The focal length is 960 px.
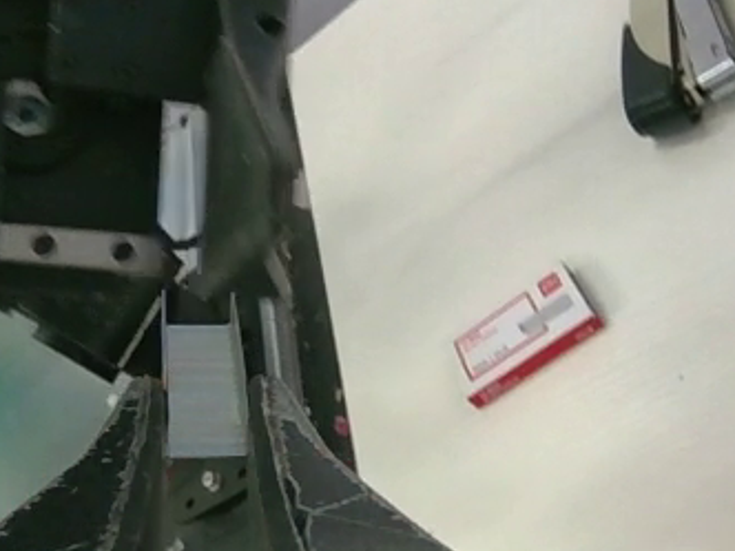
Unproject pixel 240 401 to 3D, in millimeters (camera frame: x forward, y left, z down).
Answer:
(149, 20, 20)

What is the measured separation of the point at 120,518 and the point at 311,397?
17.70 inches

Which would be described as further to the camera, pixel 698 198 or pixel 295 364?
pixel 295 364

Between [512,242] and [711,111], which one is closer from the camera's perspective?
[711,111]

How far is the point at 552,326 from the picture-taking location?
0.441 m

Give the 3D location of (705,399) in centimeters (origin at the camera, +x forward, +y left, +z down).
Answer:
(39.0, -12.7, 4.8)

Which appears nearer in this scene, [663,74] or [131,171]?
[131,171]

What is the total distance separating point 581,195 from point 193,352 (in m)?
0.356

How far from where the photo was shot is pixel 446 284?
1.681 ft

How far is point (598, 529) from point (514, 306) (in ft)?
0.372

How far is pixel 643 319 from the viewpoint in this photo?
1.403 ft

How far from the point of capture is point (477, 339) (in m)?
0.463

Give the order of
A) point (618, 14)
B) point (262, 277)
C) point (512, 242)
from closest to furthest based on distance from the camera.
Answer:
point (262, 277) → point (512, 242) → point (618, 14)

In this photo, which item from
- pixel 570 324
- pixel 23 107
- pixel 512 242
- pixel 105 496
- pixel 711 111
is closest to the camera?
pixel 105 496

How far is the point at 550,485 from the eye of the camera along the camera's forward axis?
16.19 inches

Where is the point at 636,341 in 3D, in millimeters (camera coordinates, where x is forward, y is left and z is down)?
(423, -110, 28)

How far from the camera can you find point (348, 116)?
65.7 centimetres

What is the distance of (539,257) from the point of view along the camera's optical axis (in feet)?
1.583

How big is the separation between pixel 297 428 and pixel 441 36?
0.550 meters

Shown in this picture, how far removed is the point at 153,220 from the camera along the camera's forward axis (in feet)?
0.792

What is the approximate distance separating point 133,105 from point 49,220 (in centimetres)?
3.7

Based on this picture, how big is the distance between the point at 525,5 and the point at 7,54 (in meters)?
0.419

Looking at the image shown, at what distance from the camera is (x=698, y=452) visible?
0.380 metres
